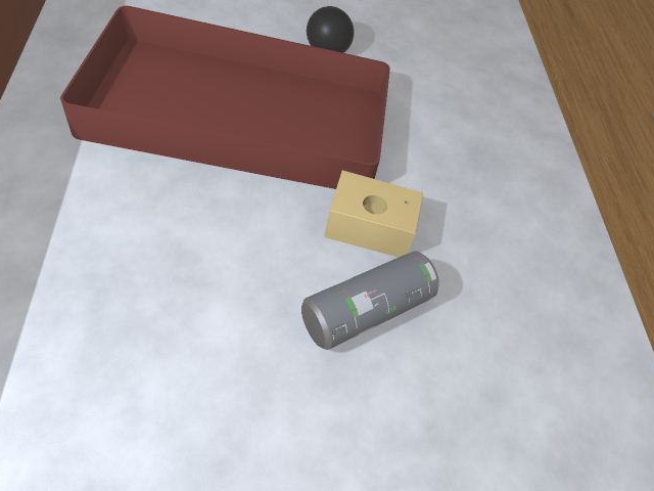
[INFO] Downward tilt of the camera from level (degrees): 54°
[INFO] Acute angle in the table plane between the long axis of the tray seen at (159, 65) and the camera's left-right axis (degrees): 8°
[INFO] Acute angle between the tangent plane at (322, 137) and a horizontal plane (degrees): 0°
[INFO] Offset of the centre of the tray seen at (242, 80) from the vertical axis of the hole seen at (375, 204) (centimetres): 23.0 cm
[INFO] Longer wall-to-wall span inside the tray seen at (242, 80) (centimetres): 34.3 cm
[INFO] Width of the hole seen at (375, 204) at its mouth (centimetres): 2.7 cm
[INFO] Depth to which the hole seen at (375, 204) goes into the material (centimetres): 1.4 cm
